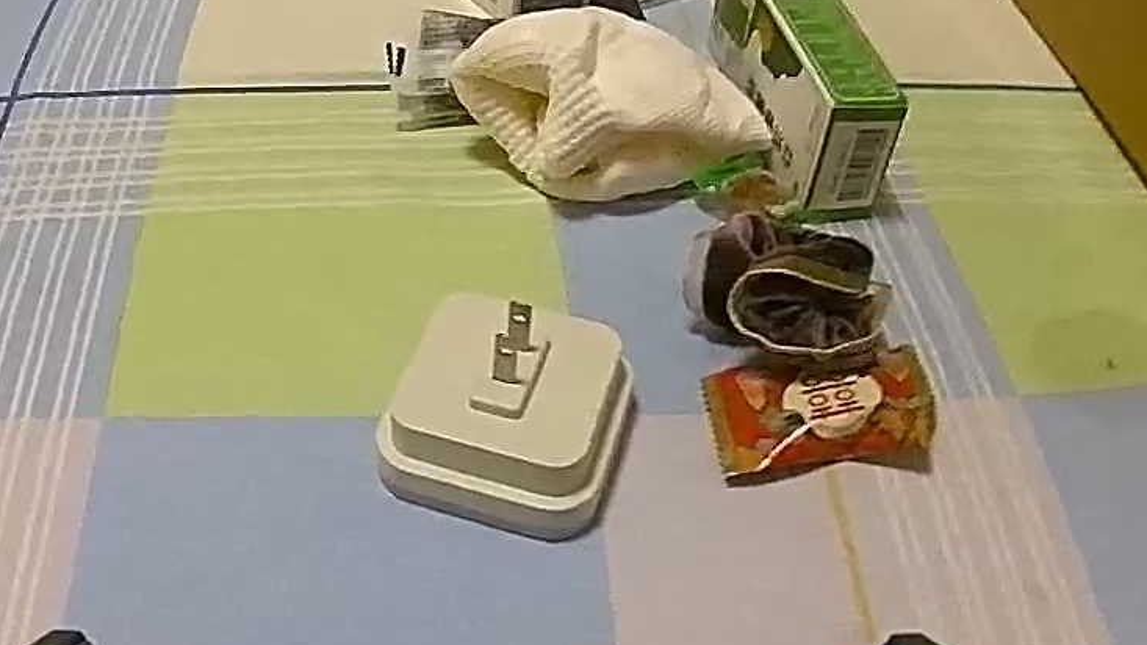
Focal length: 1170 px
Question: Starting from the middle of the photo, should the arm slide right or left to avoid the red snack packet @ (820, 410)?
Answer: left

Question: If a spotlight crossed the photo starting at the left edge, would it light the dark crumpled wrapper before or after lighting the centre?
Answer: after

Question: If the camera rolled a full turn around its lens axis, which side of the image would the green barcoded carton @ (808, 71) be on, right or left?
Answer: right

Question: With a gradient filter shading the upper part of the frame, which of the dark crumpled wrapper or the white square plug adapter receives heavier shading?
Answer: the dark crumpled wrapper

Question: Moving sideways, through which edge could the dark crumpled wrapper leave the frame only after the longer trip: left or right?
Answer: left

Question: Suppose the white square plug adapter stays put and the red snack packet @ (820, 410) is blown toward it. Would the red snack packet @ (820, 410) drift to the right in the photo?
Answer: no

